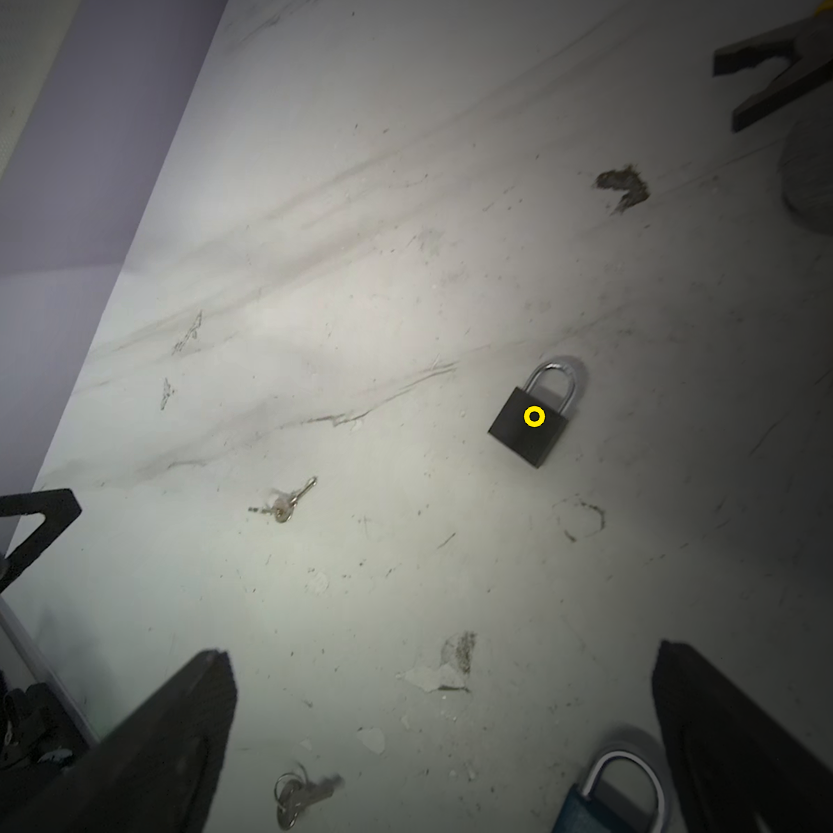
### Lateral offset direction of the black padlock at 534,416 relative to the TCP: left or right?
Right.

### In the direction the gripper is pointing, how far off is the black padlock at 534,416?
14.7 centimeters.

